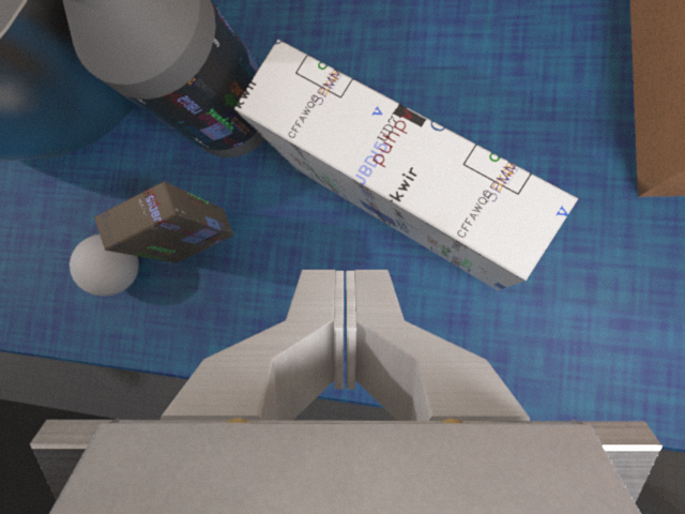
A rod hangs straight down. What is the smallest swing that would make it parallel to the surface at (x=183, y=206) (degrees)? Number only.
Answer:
0
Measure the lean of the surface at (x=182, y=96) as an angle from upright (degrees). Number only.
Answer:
0
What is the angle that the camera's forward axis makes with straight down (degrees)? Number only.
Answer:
13
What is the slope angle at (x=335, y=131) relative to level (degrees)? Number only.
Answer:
0
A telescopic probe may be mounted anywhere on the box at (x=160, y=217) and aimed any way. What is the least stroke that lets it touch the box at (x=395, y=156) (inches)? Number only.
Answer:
2.2
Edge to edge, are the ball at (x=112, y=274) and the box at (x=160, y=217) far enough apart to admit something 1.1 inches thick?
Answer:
No
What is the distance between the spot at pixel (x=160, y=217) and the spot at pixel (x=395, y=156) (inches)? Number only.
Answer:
5.0
